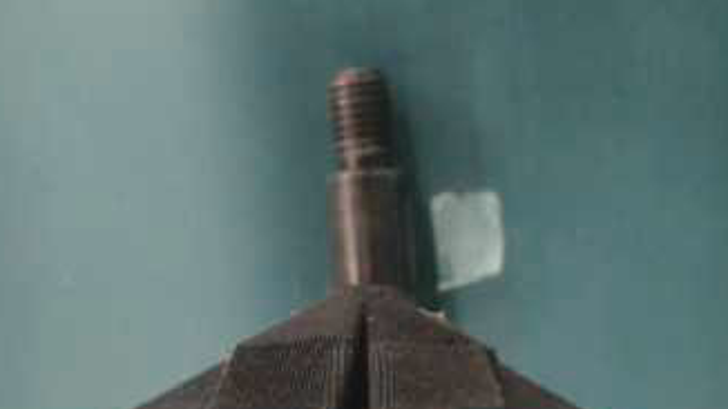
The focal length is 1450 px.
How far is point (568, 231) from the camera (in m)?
0.262
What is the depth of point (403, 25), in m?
0.261
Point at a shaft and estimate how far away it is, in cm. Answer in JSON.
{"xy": [369, 224], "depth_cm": 25.1}
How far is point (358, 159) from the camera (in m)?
0.253
